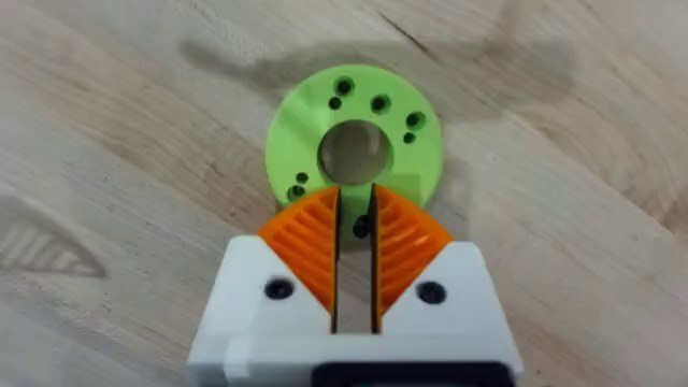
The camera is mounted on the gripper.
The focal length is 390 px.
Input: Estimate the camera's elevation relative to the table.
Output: ~21.5 centimeters
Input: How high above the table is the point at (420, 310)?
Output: ~13.7 centimeters
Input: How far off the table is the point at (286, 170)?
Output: ~3.2 centimeters
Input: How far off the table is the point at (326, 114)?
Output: ~3.3 centimeters
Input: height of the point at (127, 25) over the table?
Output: ~0.0 centimeters
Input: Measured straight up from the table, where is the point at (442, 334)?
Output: ~14.4 centimeters
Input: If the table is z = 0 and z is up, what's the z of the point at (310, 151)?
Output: ~3.3 centimeters
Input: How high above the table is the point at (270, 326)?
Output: ~14.0 centimeters
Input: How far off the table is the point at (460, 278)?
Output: ~12.8 centimeters
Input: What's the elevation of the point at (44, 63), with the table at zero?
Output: ~0.0 centimeters
